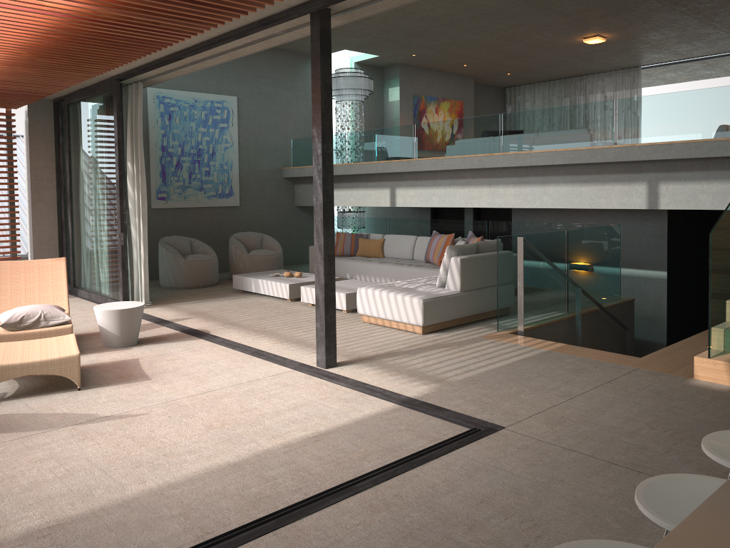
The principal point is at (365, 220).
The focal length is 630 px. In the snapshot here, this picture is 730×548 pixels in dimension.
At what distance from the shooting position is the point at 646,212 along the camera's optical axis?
9213 millimetres

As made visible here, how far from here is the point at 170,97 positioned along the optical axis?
10.9m

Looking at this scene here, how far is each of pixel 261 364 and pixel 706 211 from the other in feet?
25.9

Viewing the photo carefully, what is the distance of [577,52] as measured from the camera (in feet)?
43.1

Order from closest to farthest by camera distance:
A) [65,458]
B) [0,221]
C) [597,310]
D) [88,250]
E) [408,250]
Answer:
[65,458] → [597,310] → [88,250] → [408,250] → [0,221]

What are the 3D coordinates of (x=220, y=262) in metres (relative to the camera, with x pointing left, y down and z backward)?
(2.68, 0.76, -11.70)

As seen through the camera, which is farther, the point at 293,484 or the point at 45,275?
the point at 45,275

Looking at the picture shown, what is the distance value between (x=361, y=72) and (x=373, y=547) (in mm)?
11418

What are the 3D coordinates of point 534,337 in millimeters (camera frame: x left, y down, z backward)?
(-1812, 1241, -6741)

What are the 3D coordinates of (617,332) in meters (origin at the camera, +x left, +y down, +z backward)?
(-3.22, 1.42, -8.03)

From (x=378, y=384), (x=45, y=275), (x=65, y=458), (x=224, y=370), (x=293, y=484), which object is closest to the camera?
(x=293, y=484)

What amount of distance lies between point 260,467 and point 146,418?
1.17 m

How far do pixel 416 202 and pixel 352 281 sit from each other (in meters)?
2.33

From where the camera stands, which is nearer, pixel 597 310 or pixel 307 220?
pixel 597 310

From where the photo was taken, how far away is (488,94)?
17.1 metres

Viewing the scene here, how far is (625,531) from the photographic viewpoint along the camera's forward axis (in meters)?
2.67

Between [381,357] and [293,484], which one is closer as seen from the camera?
[293,484]

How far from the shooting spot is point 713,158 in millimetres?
6955

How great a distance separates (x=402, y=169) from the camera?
1012 centimetres

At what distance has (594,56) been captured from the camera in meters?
13.5

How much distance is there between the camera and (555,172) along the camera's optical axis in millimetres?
8426

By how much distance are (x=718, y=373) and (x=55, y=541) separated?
4402 mm

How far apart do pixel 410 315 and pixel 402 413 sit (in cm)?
226
